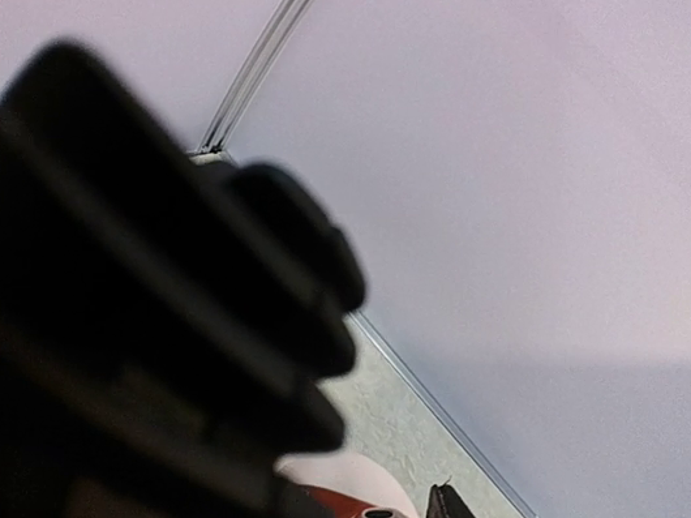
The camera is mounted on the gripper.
**distance camera the spot at pixel 499,167**
54.5 cm

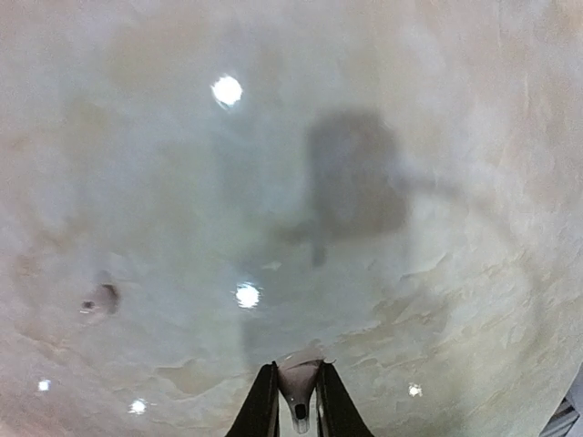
**distance camera the spot at pixel 217,277**
14.2 cm

